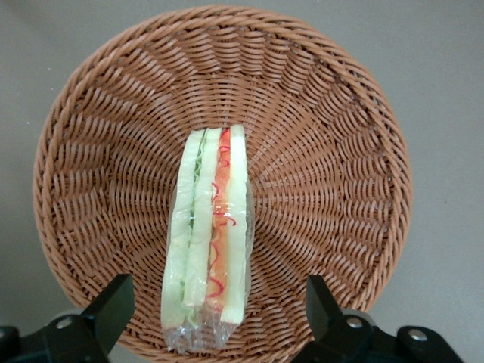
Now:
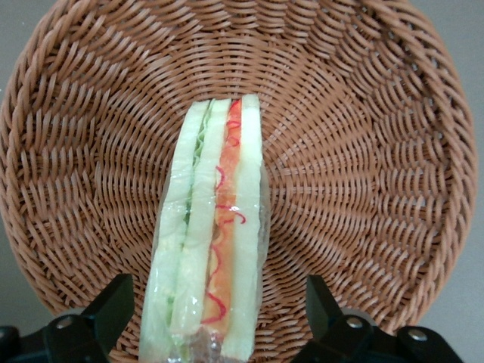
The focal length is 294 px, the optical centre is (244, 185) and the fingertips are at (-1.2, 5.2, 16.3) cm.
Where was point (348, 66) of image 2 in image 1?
[313, 100]
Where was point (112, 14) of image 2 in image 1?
[127, 66]
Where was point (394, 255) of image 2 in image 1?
[356, 249]
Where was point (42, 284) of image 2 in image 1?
[70, 283]
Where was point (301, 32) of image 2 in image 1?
[275, 74]
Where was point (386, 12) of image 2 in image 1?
[336, 65]
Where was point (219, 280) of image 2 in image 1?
[218, 267]
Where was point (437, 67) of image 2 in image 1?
[377, 104]
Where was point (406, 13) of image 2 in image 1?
[352, 65]
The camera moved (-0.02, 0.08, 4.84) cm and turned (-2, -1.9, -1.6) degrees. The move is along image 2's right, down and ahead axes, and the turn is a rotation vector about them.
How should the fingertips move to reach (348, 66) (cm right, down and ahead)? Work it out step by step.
In image 1: (313, 100)
Lens distortion: small
With the camera's turn undone = (313, 100) rotated by (2, 1.9, 1.6) degrees = (327, 90)
Parallax in y = 90 - 66 = 24 px
Pixels from centre = 90 - 185 = -95 px
Depth = (focal length * move down - pixels from centre * move ahead) / parallax = (294 * 0.08 - (-95) * 4.84) / 24 = (23.52 - (-459.8)) / 24 = 483.32 / 24 = 20.1 cm
Right of the camera = (x - centre x) * depth / focal length = (348 - 244) * 20.1 / 294 = 7.1 cm
Down from the camera = (y - centre y) * depth / focal length = (66 - 185) * 20.1 / 294 = -8.1 cm
From the fingertips = (right, down, depth) - fingertips = (7.1, -8.1, 20.1) - (-1.2, 5.2, 16.3) = (8.3, -13.3, 3.8) cm
Between the fingers? no
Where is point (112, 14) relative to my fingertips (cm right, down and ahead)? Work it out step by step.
In image 1: (127, 66)
Lens distortion: small
With the camera's turn undone = (127, 66) rotated by (2, 1.9, 1.6) degrees = (140, 52)
Parallax in y = 52 - 14 = 38 px
Pixels from centre = 52 - 185 = -133 px
Depth = (focal length * move down - pixels from centre * move ahead) / parallax = (294 * 0.08 - (-133) * 4.84) / 38 = (23.52 - (-643.72)) / 38 = 667.24 / 38 = 17.6 cm
Right of the camera = (x - centre x) * depth / focal length = (112 - 244) * 17.6 / 294 = -7.9 cm
Down from the camera = (y - centre y) * depth / focal length = (14 - 185) * 17.6 / 294 = -10.2 cm
From the fingertips = (right, down, depth) - fingertips = (-7.9, -10.2, 17.6) - (-1.2, 5.2, 16.3) = (-6.7, -15.4, 1.3) cm
Between the fingers? no
